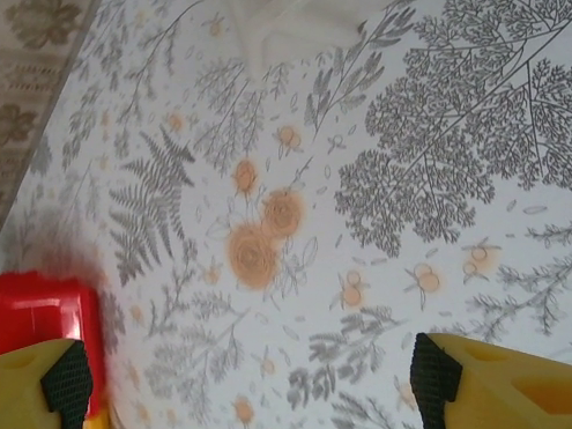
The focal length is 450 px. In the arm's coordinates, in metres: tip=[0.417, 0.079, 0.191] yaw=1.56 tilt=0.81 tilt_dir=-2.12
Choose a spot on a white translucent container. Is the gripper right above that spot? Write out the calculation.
White translucent container: at (289, 17)
Spot straight below the gripper: (482, 239)
Gap right in the image ≈ -0.058 m
Gap up in the image ≈ 0.102 m
Image right, in the arm's axes = (cos(yaw), sin(yaw)) = (cos(1.56), sin(1.56)) = (0.011, 1.000)
Image up, in the arm's axes = (-sin(yaw), cos(yaw)) = (-1.000, 0.011)
Move = gap right × image right + gap up × image up = -0.058 × (0.011, 1.000) + 0.102 × (-1.000, 0.011) = (-0.103, -0.057) m
New position = tip + move = (0.417, 0.079) + (-0.103, -0.057) = (0.314, 0.022) m
Length of the move = √((-0.103)² + (-0.057)²) = 0.118 m
Lined up (within 0.02 m)? 0.118 ≥ 0.02, so no
